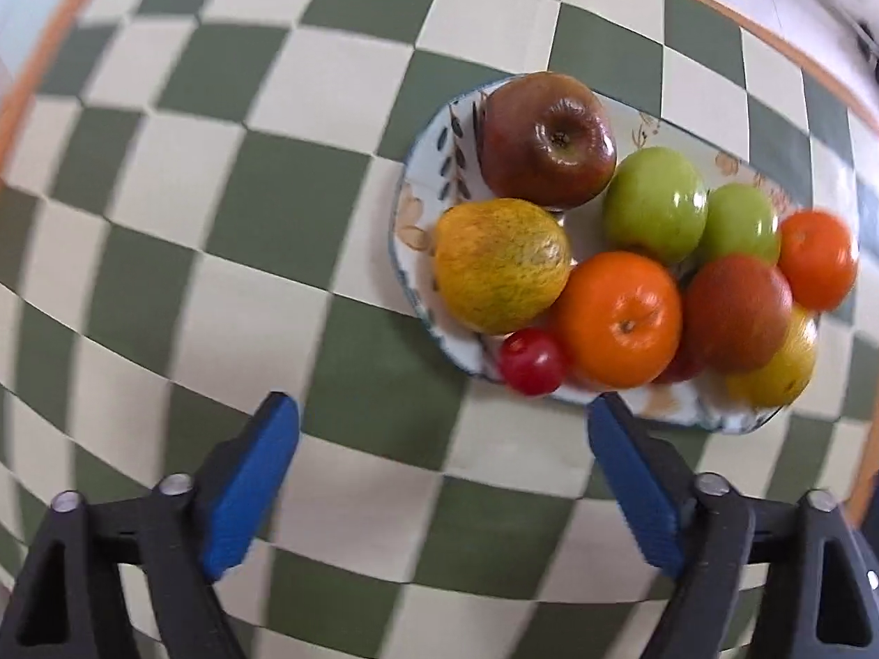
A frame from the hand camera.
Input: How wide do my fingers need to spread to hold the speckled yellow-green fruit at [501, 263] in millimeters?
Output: 57
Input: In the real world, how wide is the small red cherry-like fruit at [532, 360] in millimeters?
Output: 27
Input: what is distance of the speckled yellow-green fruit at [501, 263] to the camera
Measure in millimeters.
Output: 158
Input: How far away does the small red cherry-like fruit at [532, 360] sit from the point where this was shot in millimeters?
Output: 170
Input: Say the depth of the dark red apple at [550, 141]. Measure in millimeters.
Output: 164
